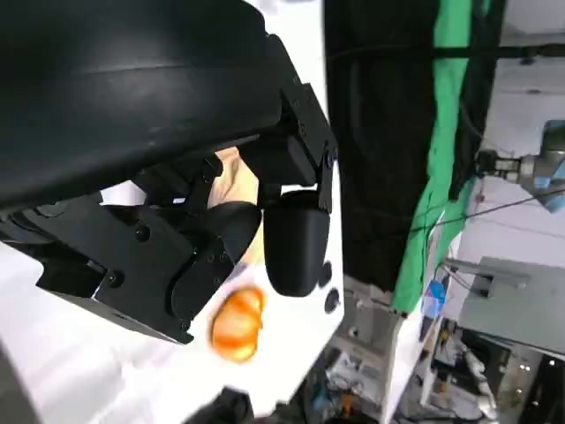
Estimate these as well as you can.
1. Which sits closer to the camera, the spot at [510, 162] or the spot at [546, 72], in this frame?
the spot at [510, 162]
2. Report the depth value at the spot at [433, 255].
1.143 metres
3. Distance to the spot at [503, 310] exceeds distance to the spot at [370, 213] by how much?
0.287 metres
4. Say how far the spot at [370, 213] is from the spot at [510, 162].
0.554 metres
